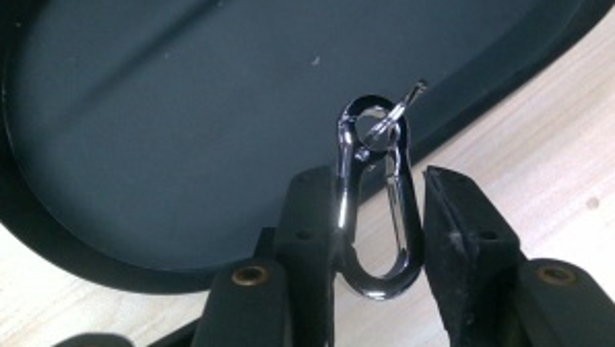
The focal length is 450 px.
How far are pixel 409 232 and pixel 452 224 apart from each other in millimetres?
19

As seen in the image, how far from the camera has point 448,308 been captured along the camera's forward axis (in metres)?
0.085

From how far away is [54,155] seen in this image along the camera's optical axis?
7.83 inches

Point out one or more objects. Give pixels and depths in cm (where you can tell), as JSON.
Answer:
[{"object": "small ring", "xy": [374, 122]}, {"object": "silver carabiner", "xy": [374, 207], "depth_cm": 20.3}]

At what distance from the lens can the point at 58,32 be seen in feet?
0.643

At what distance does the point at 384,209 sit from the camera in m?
0.203

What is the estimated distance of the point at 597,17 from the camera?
0.584 ft

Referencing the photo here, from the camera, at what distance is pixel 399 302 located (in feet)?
0.672

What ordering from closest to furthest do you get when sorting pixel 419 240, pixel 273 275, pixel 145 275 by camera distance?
pixel 273 275 → pixel 419 240 → pixel 145 275

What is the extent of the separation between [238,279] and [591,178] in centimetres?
19.9

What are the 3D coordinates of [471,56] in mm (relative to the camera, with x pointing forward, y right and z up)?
(200, 75, 53)

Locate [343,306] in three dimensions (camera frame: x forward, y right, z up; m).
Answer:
(0.204, 0.017, -0.061)

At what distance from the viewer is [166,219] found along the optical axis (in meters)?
0.202

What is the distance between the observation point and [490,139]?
20.3cm

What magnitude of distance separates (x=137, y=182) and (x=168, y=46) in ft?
0.199

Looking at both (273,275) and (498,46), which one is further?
(498,46)

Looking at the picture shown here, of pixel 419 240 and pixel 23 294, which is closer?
pixel 419 240

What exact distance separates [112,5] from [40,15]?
1.18 inches
